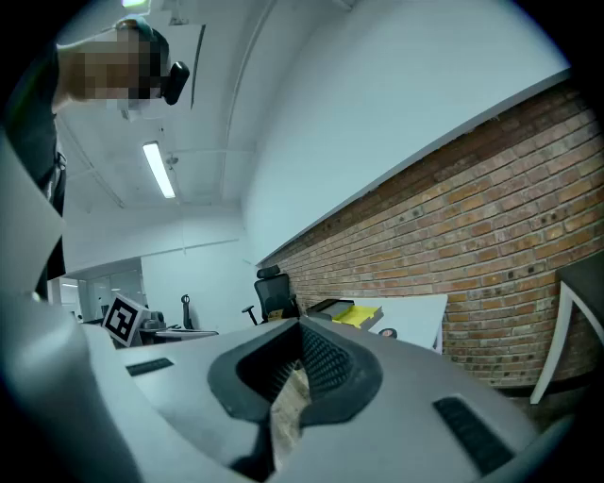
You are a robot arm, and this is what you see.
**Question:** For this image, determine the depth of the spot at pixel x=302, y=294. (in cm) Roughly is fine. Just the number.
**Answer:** 175

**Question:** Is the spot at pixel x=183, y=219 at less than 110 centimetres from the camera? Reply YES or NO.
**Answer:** NO

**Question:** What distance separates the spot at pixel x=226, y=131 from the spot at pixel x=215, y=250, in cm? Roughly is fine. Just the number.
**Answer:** 227

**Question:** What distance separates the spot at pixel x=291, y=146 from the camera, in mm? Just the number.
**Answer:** 1181

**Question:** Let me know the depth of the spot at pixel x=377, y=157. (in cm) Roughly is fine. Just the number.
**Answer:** 60

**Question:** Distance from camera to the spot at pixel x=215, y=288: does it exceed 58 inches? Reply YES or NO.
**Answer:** YES

